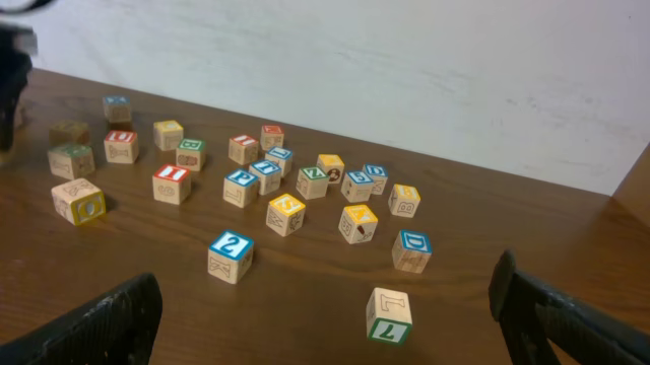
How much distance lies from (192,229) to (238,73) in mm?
333

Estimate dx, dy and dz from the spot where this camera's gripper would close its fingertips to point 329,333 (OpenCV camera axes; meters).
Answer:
(0.007, 0.091, 0.178)

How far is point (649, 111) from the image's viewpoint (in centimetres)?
56.7

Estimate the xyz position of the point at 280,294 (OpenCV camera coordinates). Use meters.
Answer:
(-0.037, 0.102, 0.295)

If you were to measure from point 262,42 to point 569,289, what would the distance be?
0.55m

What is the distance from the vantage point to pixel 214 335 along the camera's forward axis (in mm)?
251

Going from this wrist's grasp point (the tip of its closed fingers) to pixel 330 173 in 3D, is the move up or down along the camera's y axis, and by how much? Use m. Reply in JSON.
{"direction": "up", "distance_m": 0.045}

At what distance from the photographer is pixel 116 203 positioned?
0.35m

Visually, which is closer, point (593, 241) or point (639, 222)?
point (593, 241)

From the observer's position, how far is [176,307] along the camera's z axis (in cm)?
26.3

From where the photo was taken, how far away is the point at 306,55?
54.9 centimetres

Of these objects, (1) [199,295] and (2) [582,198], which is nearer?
(1) [199,295]

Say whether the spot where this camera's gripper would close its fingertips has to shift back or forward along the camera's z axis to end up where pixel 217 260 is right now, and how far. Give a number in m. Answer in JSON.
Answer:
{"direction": "forward", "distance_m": 0.189}

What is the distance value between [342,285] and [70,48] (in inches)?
24.48

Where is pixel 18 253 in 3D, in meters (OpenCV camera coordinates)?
(-0.255, 0.061, 0.274)

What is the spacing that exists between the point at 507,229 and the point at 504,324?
43.4 centimetres

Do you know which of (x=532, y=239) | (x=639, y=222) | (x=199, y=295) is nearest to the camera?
(x=199, y=295)

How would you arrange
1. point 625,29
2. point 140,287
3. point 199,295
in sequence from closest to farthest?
point 140,287 → point 199,295 → point 625,29

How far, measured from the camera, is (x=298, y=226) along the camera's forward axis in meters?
0.37

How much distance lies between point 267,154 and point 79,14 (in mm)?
426

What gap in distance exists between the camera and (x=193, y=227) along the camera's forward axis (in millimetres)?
342

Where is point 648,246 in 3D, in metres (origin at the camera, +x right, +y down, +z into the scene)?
(0.505, 0.102, 0.506)

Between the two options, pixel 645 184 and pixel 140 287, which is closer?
pixel 140 287

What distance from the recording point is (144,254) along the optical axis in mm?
299

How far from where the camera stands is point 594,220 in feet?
1.79

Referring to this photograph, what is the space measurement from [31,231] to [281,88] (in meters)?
0.40

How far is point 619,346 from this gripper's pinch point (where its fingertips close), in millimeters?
65
